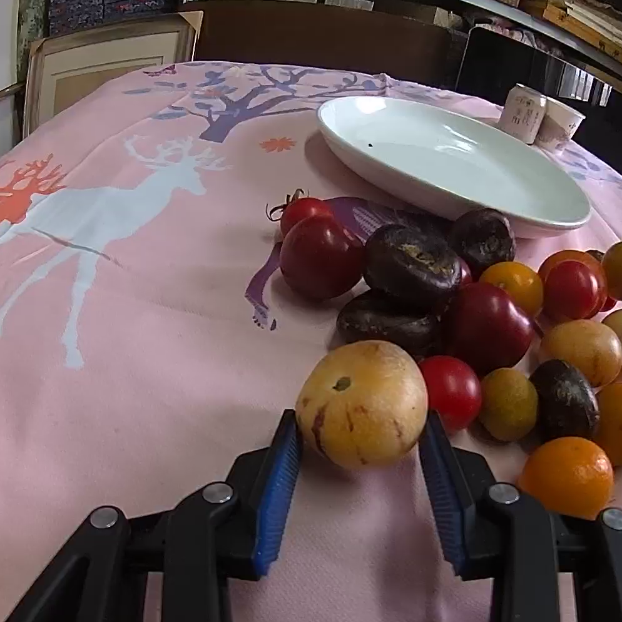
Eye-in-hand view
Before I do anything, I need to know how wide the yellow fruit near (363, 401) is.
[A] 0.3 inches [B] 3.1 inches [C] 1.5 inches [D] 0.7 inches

C

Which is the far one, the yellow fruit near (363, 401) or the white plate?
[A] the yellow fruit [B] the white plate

B

